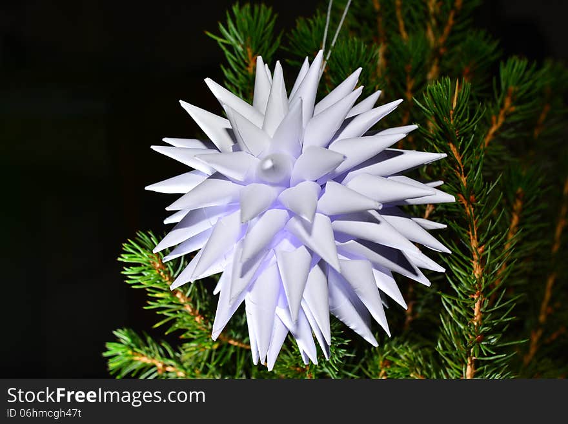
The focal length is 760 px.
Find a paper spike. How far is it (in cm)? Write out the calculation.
Location: (394, 162)
Opposite edges: (348, 174), (445, 153)
Size in pixels = √((445 - 348)² + (174 - 153)²) = 99 px
True size ≈ 3.1 cm
Distance = focal length · true size / size in pixels = 760 · 3.1 / 99 = 23.8 cm
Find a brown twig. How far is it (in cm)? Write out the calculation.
Location: (474, 253)
Opposite edges: (451, 142), (474, 375)
Size in pixels = √((474 - 451)² + (375 - 142)²) = 234 px
True size ≈ 8.0 cm
Distance = focal length · true size / size in pixels = 760 · 8.0 / 234 = 26.0 cm
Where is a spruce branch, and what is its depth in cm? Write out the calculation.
Location: (473, 241)
Opposite edges: (447, 79), (481, 375)
Size in pixels = √((481 - 447)² + (375 - 79)²) = 298 px
True size ≈ 10.3 cm
Distance = focal length · true size / size in pixels = 760 · 10.3 / 298 = 26.3 cm
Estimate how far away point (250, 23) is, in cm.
29.2
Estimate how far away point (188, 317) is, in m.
0.282
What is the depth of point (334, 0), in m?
0.347
